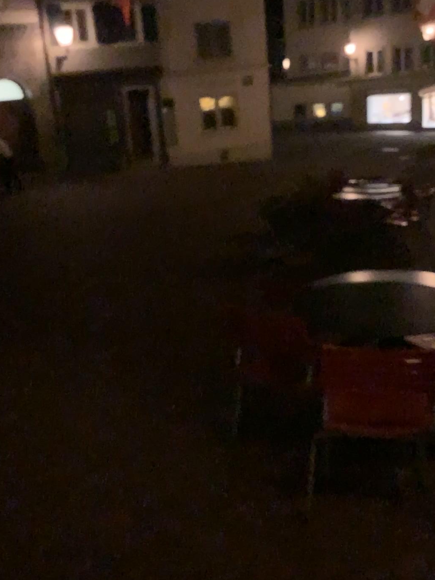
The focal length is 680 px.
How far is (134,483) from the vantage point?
309 centimetres

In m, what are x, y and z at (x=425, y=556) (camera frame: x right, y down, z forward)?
(0.75, 0.96, 2.50)

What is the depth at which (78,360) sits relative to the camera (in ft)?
15.3

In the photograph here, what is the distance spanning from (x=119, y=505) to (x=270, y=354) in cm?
92

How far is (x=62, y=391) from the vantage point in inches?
164

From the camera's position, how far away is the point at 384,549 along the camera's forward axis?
2543mm

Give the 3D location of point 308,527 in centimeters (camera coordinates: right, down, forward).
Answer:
(36, 93, 269)

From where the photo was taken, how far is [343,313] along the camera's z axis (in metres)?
3.06

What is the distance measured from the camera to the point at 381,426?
9.14ft

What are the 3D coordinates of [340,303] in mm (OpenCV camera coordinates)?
(555, 62, 3077)

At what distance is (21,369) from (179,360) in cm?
104

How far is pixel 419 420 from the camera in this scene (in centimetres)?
270

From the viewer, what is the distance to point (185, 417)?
3781 mm

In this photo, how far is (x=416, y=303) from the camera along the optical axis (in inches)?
117
